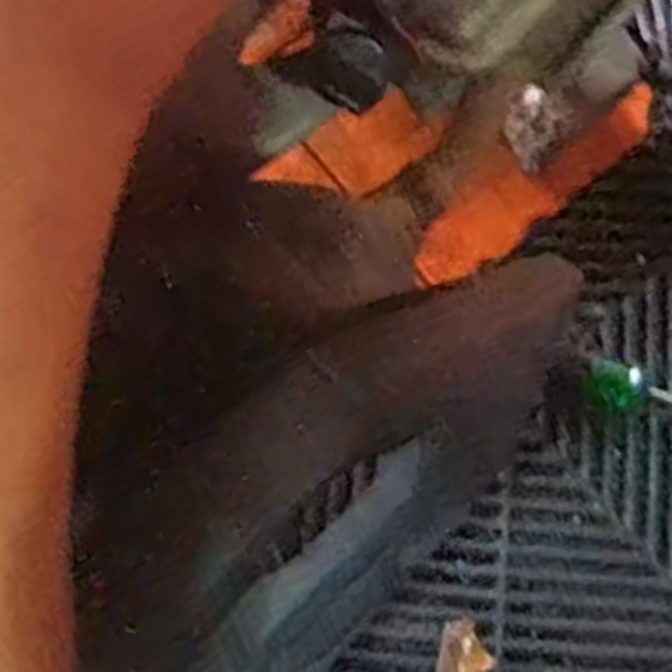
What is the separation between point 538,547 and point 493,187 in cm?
22.3

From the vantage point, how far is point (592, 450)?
64.4 centimetres

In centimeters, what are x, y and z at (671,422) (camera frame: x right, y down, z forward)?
(20.7, 5.2, 65.0)

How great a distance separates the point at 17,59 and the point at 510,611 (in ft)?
1.810

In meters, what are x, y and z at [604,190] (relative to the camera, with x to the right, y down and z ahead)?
(0.174, -0.095, 0.666)

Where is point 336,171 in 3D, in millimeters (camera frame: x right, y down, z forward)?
(0, -64, 396)

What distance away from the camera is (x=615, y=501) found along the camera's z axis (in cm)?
64.1

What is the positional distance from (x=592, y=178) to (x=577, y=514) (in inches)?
8.36

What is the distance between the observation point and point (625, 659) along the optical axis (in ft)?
2.075

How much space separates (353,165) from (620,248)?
32.1 centimetres

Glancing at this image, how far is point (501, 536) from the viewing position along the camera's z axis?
0.641m

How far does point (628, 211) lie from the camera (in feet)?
2.191

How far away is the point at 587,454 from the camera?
644mm

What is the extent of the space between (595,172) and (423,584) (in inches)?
11.06

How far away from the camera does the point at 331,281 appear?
0.395 m

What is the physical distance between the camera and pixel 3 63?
145 mm

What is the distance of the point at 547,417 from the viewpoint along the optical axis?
2.108ft
